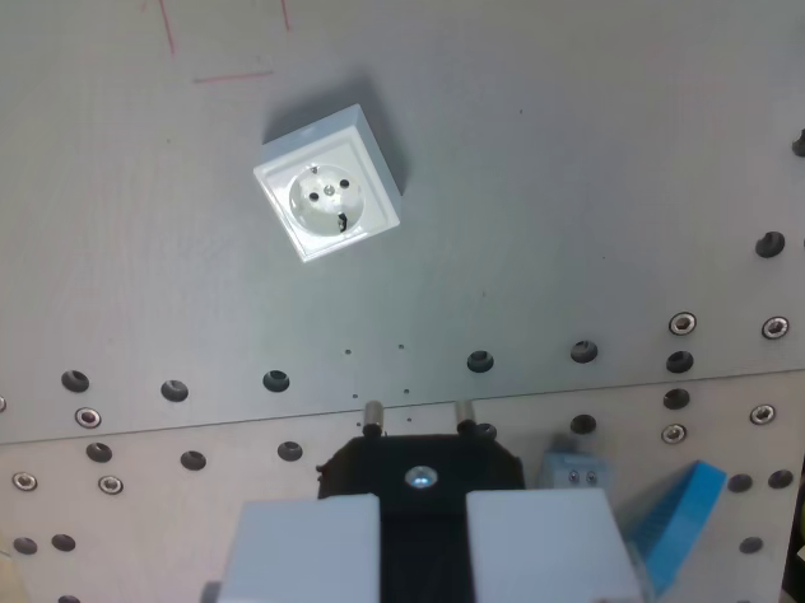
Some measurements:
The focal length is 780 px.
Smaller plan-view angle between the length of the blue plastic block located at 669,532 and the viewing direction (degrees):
33
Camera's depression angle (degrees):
63
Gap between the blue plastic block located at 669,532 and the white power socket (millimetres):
297
